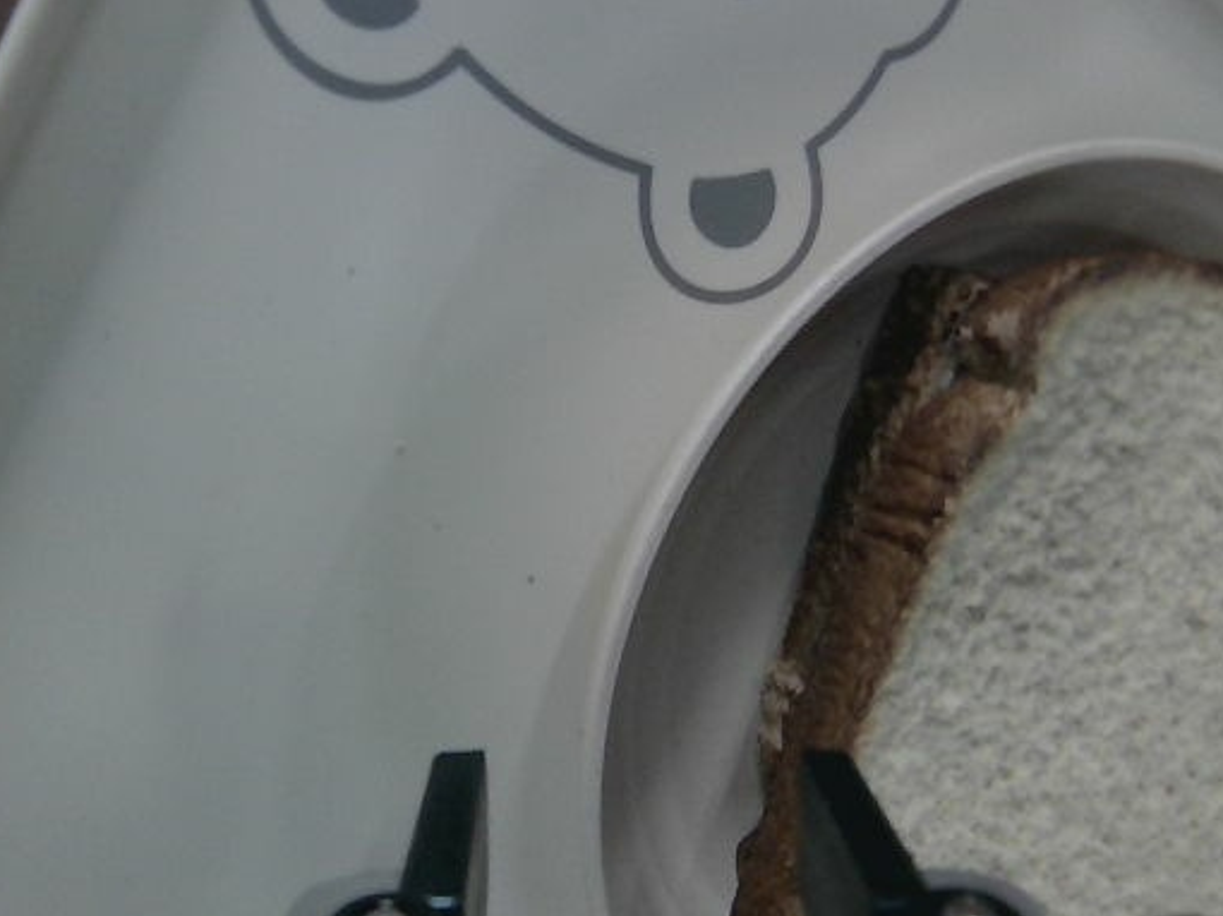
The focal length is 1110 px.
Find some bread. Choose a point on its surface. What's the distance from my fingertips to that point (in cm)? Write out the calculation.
Where the fingertips would meet: at (639, 820), depth ≈ 16.0 cm
Bread: at (1051, 634), depth ≈ 18.3 cm
Ahead = object depth − fingertip depth = 18.3 − 16.0 = 2.3 cm
Right of the fingertips ≈ 7.0 cm
Down from the fingertips ≈ -2.2 cm
Straight-line distance = √(ahead² + right² + down²) = √(2.3² + 7.0² + (-2.2)²) = 7.7 cm
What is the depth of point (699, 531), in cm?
20.1
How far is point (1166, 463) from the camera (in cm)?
18.4
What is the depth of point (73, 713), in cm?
16.4
